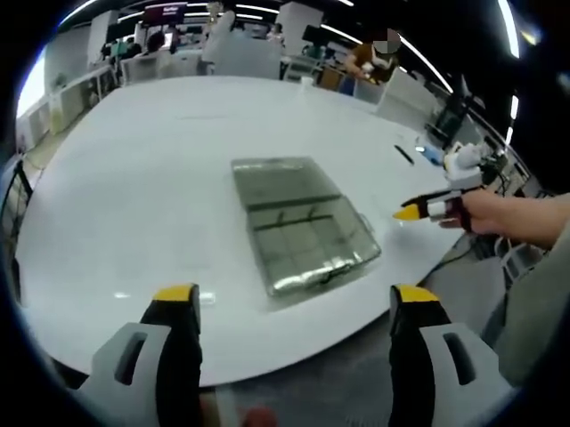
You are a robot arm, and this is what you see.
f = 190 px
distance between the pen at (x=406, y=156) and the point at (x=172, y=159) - 794 mm
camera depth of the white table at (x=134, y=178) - 259 mm
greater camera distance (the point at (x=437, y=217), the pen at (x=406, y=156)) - The pen at (x=406, y=156)
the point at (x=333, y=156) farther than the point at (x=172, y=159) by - 158 mm
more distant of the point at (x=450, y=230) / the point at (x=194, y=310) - The point at (x=450, y=230)
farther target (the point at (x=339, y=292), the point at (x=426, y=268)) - The point at (x=426, y=268)
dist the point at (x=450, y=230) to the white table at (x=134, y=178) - 811 mm
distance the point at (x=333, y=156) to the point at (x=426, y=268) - 353 mm
